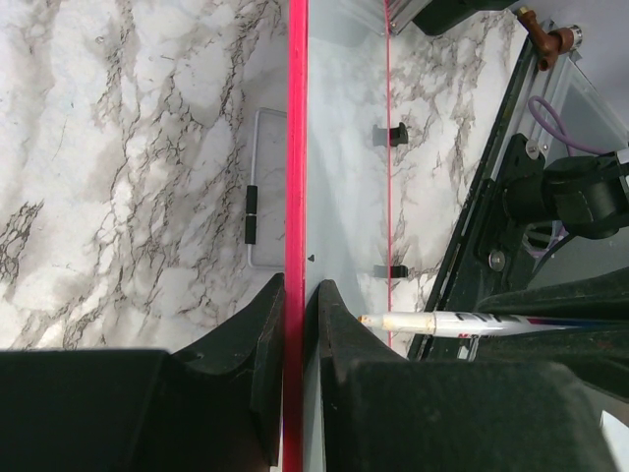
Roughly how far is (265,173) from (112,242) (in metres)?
0.147

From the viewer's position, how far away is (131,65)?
32.1cm

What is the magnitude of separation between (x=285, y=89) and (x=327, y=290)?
0.310 metres

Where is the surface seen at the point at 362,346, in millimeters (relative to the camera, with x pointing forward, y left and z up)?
(83, -10, -23)

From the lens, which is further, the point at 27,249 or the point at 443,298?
the point at 443,298

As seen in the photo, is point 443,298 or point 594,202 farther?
point 443,298

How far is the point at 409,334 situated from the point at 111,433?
0.438 metres

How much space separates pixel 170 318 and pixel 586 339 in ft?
0.957

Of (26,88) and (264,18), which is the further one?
(264,18)

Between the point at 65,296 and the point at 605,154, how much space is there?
53.1cm

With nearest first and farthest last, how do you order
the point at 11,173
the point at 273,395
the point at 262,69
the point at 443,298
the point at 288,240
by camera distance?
the point at 273,395
the point at 288,240
the point at 11,173
the point at 262,69
the point at 443,298

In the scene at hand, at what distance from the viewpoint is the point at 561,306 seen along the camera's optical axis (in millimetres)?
141

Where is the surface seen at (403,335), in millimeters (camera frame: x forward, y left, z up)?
(437, -98, -108)

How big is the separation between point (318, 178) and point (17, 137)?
0.269 m

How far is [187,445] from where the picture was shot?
1.86 inches

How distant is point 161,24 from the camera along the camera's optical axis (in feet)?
1.096

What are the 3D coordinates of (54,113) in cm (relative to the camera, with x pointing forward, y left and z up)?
(29.3, 20.2, 9.8)

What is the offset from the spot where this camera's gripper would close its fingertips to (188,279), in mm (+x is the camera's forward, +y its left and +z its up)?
(183, 105, -15)

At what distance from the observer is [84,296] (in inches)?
11.65

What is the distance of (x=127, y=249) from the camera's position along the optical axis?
1.023ft

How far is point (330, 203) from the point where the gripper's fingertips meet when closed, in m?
0.037

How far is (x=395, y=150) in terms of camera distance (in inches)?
17.65

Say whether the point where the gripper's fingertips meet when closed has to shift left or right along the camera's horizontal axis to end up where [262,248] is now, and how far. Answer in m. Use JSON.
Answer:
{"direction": "left", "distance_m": 0.045}

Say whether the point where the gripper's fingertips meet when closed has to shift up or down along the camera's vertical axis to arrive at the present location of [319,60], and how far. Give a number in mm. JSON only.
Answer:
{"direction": "up", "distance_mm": 87}

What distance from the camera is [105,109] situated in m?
0.310

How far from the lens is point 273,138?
376mm

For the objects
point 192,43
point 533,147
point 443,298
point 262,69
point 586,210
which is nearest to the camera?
point 192,43
